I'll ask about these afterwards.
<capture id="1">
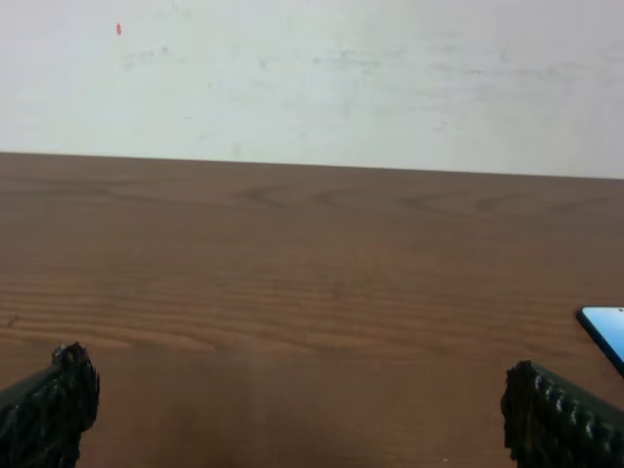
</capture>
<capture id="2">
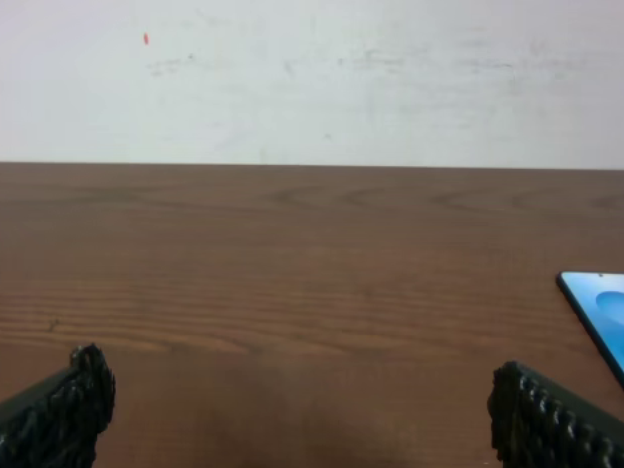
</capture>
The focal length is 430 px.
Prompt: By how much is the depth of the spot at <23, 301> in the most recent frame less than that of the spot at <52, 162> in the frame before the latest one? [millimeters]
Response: 210 millimeters

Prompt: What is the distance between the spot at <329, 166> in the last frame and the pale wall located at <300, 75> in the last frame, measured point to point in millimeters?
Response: 129 millimeters

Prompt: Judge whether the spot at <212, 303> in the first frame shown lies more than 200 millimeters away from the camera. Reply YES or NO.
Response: YES

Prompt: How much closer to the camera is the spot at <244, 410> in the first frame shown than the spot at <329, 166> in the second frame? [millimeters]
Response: 335 millimeters

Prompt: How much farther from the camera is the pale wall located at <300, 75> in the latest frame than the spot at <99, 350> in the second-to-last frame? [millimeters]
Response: 243 millimeters

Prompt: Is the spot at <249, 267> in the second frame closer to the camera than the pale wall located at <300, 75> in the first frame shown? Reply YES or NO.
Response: YES

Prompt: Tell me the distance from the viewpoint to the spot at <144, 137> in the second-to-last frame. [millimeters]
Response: 586 millimeters

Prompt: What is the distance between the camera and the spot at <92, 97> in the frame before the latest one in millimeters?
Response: 555 millimeters

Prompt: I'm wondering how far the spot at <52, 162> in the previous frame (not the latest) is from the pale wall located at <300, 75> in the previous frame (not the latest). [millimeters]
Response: 351 millimeters

